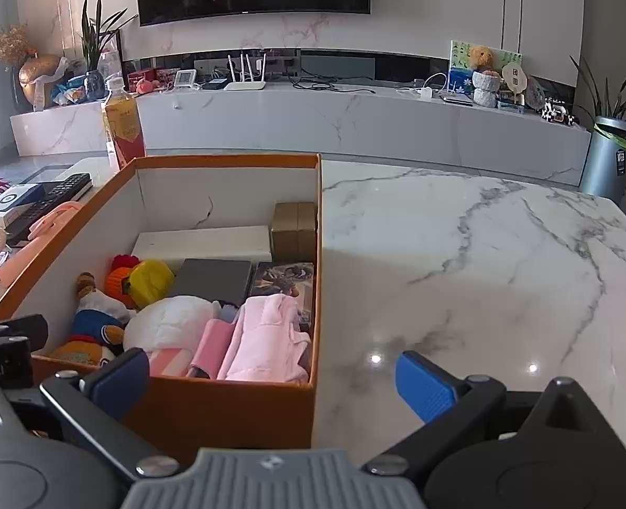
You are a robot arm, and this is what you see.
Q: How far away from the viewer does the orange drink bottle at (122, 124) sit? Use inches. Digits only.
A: 24
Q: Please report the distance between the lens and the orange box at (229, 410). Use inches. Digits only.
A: 7
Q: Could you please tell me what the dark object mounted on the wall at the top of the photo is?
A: It is a flat-screen television.
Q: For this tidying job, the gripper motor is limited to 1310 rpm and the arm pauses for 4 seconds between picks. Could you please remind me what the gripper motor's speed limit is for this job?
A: The gripper motor is limited to 1310 rpm.
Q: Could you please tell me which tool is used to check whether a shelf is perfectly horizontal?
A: A spirit level
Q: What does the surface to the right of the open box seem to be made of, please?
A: White marble or similar stone
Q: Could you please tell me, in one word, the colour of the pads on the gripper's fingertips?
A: Blue
